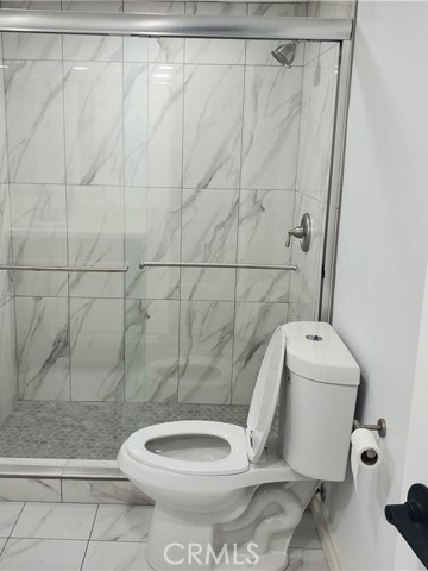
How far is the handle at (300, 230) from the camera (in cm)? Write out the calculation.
Endpoints: (309, 213), (302, 252)
Real span ≈ 18.4 cm
Apparent span = √((309 − 302)² + (252 − 213)²) = 40 px
Focal length ≈ 570 px
Distance = focal length × real span ÷ apparent span = 570 × 18.4 ÷ 40 = 262.2 cm
